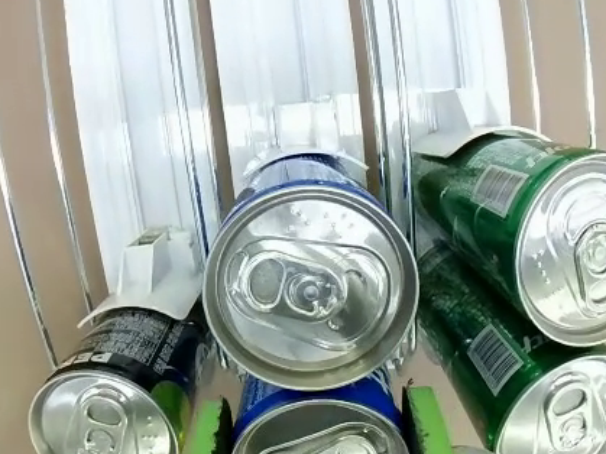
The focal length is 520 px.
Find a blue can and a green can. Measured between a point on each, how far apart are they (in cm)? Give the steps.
Blue can: at (311, 279), depth: about 13.2 cm
Green can: at (545, 402), depth: about 13.7 cm
Offset across the image: about 7.7 cm
Depth offset = 13.7 - 13.2 = 0.5 cm
Distance = sqrt(offset across the image^2 + depth offset^2) = sqrt(7.7^2 + 0.5^2) = 7.7 cm
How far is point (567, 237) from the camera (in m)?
0.12
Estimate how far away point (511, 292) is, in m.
0.13
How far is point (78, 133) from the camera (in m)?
0.25
